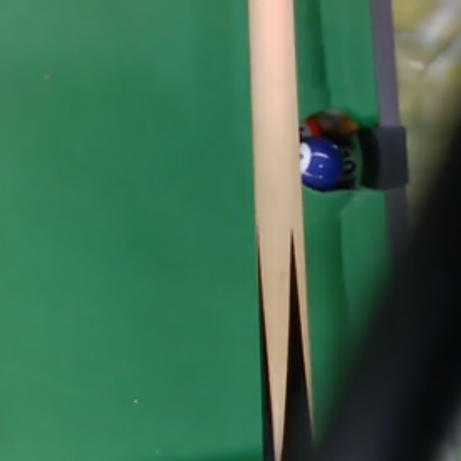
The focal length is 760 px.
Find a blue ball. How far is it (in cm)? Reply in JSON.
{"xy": [319, 155], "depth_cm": 33.0}
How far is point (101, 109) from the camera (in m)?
0.31
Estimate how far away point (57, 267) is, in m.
0.32
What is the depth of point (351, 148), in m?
0.34
